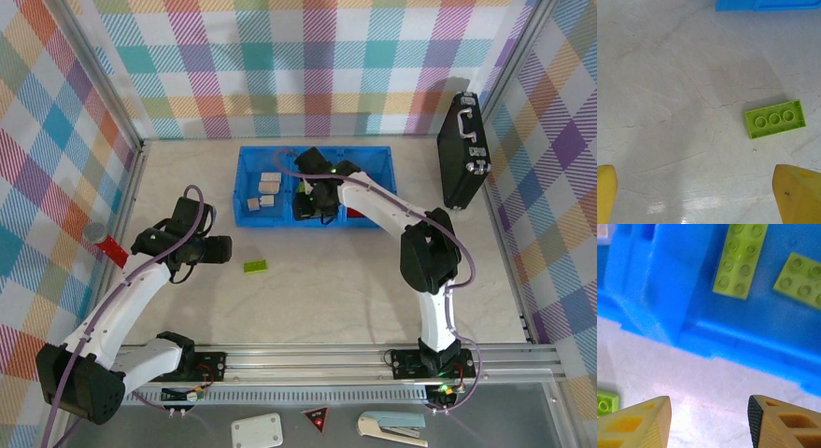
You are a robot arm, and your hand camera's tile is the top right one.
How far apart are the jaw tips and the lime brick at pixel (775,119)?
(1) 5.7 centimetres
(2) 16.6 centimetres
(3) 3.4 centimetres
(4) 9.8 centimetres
2
